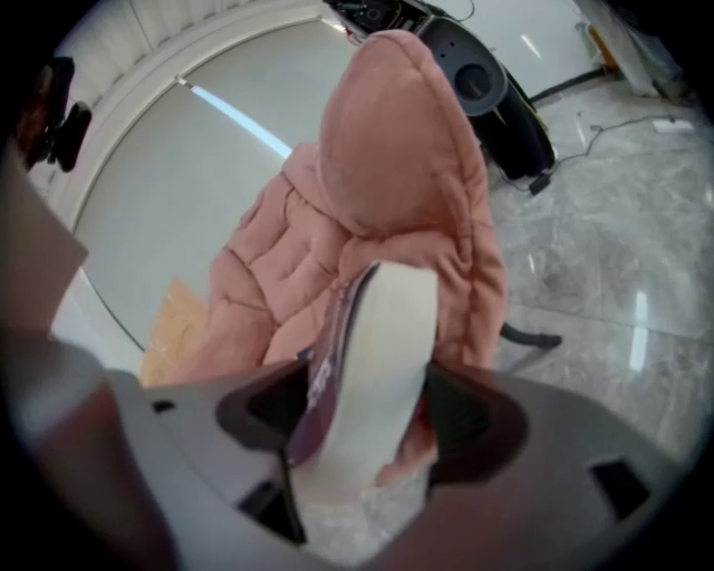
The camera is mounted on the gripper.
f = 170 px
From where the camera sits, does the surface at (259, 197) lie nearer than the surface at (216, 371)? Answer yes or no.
no

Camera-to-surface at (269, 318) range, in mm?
457mm

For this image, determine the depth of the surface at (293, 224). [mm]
523mm

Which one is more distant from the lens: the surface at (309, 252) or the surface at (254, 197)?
the surface at (254, 197)

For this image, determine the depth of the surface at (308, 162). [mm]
400mm

